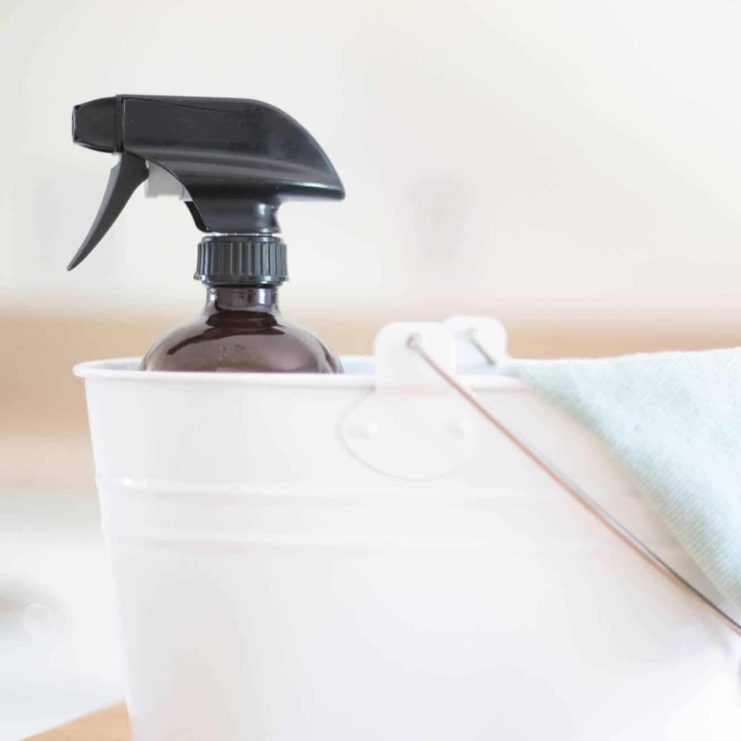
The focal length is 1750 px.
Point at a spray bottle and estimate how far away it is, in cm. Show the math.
Pixel: (222, 207)
Edge pixels: (169, 98), (280, 371)
Apparent span = √((280 − 169)² + (371 − 98)²) = 295 px
Physical span ≈ 10.5 cm
Distance = focal length × physical span / apparent span = 1750 × 10.5 / 295 = 62.3 cm
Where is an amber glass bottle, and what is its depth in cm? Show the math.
Pixel: (240, 317)
Edge pixels: (205, 303), (338, 359)
Apparent span = √((338 − 205)² + (359 − 303)²) = 144 px
Physical span ≈ 5.1 cm
Distance = focal length × physical span / apparent span = 1750 × 5.1 / 144 = 62.0 cm
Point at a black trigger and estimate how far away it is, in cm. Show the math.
Pixel: (112, 201)
Edge pixels: (72, 269), (139, 157)
Apparent span = √((139 − 72)² + (269 − 157)²) = 131 px
Physical span ≈ 4.7 cm
Distance = focal length × physical span / apparent span = 1750 × 4.7 / 131 = 62.8 cm
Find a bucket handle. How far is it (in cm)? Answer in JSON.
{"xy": [622, 532], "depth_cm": 56.9}
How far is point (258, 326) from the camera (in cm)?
62.5
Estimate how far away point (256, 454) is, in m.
0.577
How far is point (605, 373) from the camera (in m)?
0.567
